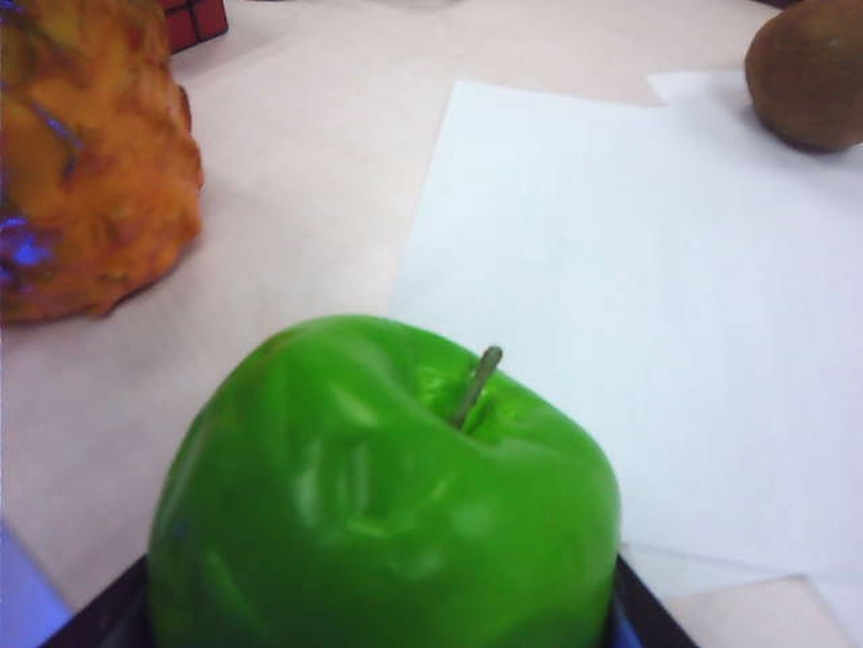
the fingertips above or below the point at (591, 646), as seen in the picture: Above.
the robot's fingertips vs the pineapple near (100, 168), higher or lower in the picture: Lower.
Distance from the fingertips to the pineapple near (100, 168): 117mm.
